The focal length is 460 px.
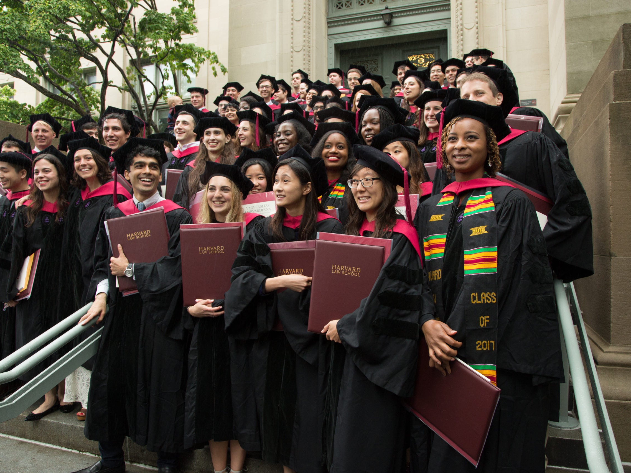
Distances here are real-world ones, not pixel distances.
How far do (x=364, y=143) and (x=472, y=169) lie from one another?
2400mm

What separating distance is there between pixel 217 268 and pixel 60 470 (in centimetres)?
233

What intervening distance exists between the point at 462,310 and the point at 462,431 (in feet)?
1.94

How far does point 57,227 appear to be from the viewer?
15.7ft

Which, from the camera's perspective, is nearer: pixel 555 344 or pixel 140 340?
pixel 555 344

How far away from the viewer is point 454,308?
2.46 meters

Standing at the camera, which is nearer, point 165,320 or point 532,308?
point 532,308

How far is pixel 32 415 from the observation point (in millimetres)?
4443

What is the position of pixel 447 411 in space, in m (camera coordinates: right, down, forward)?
(0.67, 0.89, 2.34)

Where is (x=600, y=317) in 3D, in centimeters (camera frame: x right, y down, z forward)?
(237, 67, 381)

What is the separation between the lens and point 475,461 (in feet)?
7.17

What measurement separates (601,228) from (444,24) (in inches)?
453

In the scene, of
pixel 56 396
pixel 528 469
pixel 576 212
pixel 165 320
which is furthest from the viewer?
pixel 56 396

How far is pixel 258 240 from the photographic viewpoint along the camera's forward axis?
3277mm

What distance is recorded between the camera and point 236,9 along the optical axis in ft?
48.7

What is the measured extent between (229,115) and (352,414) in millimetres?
5958

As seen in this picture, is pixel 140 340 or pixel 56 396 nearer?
pixel 140 340

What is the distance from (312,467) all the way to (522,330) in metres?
1.60

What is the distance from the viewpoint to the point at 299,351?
305 centimetres

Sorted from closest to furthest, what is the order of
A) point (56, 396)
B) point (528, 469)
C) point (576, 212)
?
point (528, 469)
point (576, 212)
point (56, 396)

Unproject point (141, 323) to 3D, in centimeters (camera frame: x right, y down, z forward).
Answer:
(-138, 69, 368)

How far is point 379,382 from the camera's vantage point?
2.52m

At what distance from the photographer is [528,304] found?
2364mm
